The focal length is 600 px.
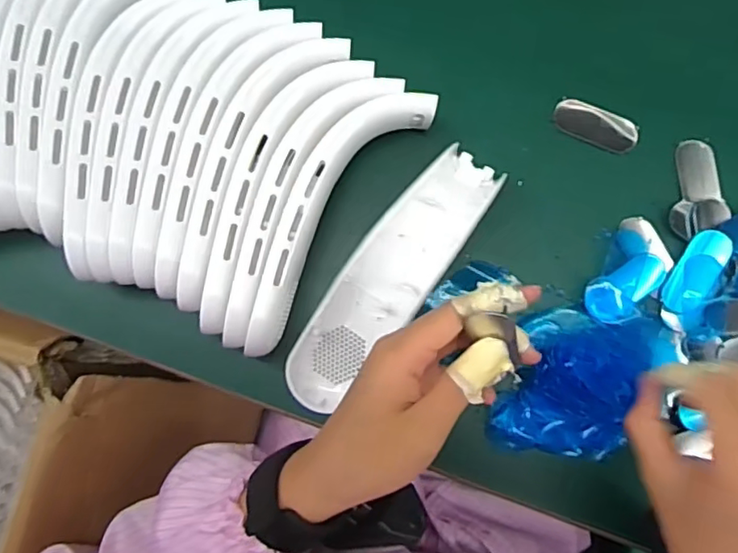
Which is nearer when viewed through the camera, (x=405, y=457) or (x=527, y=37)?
(x=405, y=457)

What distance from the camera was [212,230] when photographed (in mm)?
373

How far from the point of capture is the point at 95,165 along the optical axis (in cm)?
38.3

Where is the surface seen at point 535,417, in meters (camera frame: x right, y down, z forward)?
(0.108, 0.091, 0.382)

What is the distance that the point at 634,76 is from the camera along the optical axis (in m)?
0.41

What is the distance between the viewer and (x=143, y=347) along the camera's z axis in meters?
0.45

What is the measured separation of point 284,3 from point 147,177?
5.75 inches

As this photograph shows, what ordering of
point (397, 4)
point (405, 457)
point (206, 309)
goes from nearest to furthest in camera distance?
point (405, 457), point (206, 309), point (397, 4)

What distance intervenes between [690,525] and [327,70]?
33.0cm

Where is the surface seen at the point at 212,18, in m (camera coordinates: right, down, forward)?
(-0.103, -0.170, 0.399)

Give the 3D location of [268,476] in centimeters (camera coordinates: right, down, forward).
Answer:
(-5.3, 10.6, 31.9)

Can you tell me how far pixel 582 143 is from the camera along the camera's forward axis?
0.41 meters

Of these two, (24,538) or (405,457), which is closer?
(405,457)

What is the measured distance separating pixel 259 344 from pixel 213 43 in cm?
19.8

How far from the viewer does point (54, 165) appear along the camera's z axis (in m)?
0.39

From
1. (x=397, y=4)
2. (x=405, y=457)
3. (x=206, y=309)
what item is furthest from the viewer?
(x=397, y=4)

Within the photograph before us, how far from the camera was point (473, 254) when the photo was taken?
408 millimetres

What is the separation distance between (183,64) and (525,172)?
0.782 ft

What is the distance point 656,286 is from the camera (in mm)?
390

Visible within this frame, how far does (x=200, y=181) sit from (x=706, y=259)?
32.8 centimetres

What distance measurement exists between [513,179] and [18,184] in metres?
0.32

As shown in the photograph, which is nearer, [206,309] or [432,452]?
[432,452]

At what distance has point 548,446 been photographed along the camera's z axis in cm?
38.5
